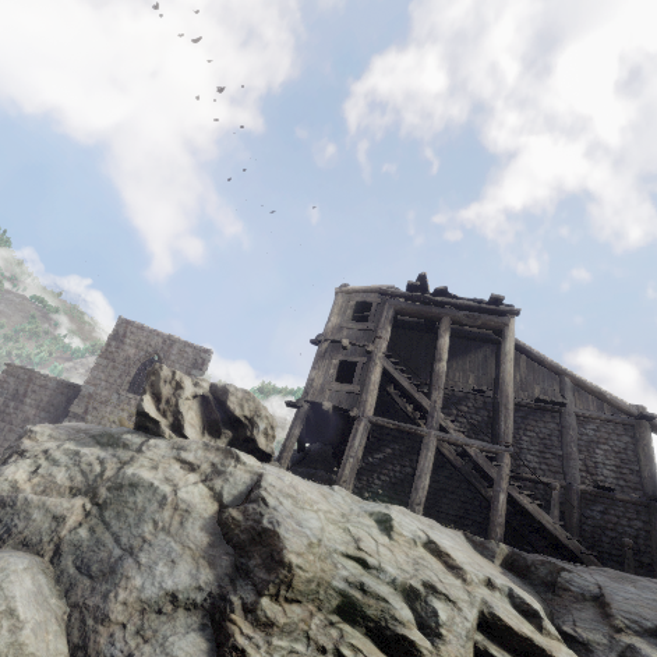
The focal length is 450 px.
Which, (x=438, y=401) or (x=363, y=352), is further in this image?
(x=363, y=352)

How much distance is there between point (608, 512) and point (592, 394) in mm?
4392

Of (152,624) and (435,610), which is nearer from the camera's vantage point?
(152,624)

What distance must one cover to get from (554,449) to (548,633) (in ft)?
29.8

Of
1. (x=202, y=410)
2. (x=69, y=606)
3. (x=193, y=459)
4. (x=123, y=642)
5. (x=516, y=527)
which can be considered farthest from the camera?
(x=516, y=527)

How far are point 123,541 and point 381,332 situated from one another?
11.7 m

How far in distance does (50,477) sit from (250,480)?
537 cm

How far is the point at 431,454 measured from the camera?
14960 mm

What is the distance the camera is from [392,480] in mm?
16739

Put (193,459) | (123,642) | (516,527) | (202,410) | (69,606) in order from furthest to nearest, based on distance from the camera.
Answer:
(516,527) → (202,410) → (193,459) → (69,606) → (123,642)

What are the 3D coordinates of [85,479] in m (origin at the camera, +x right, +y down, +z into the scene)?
(-6.03, 3.77, 10.41)

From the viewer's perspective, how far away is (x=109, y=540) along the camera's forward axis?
867cm

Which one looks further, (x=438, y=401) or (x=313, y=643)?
(x=438, y=401)

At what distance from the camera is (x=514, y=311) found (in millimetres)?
17479

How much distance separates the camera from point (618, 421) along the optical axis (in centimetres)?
1730

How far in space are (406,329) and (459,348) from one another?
92.1 inches

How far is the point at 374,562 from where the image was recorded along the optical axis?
8.97m

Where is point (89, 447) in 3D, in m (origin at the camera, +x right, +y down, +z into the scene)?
(-6.59, 3.32, 11.64)

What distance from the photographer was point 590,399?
17.9 m

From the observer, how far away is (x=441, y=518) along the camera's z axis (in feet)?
52.3

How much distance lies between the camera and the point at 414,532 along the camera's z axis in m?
10.3

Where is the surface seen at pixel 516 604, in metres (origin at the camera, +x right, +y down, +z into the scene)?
(3.87, 5.77, 9.41)

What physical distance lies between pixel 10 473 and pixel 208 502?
5829 mm
